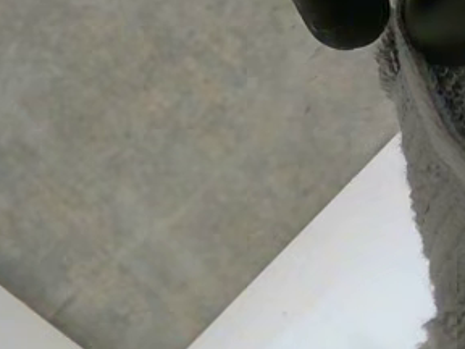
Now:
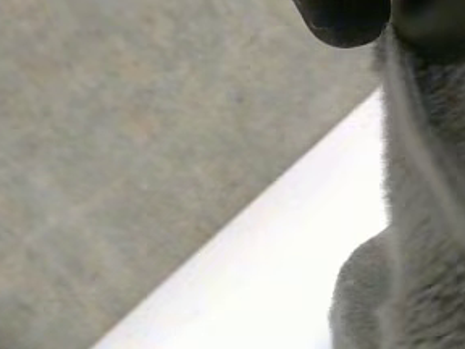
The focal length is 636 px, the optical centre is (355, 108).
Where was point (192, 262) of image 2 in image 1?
[272, 268]
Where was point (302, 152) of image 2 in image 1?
[370, 157]
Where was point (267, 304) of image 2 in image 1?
[352, 311]
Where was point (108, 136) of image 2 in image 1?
[187, 153]
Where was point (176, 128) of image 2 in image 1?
[249, 141]
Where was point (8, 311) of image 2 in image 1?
[105, 321]
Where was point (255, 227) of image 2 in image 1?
[331, 233]
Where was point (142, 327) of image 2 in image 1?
[231, 333]
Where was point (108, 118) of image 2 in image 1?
[186, 136]
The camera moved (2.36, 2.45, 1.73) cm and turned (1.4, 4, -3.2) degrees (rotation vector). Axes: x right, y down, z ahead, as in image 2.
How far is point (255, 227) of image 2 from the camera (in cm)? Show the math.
Same point in image 1: (331, 233)
Lens distortion: small
Without the rotation = (331, 233) rotated by (-1.4, -4, 3.2) degrees = (279, 247)
Shift in x = 279 − 255 = 24 px
Pixels from centre = 279 − 355 = -76 px
Depth = (focal length × move right − pixels from centre × move ahead) ÷ shift = (636 × 2.36 − (-76) × 1.73) ÷ 24 = (1500.96 − (-131.48)) ÷ 24 = 1632.44 ÷ 24 = 68.0 cm
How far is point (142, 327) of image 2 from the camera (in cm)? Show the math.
Same point in image 1: (231, 333)
Lens distortion: small
Without the rotation = (231, 333) rotated by (-1.4, -4, 3.2) degrees = (170, 346)
Shift in x = 170 − 142 = 28 px
Pixels from centre = 170 − 355 = -185 px
Depth = (focal length × move right − pixels from centre × move ahead) ÷ shift = (636 × 2.36 − (-185) × 1.73) ÷ 28 = (1500.96 − (-320.05)) ÷ 28 = 1821.01 ÷ 28 = 65.0 cm
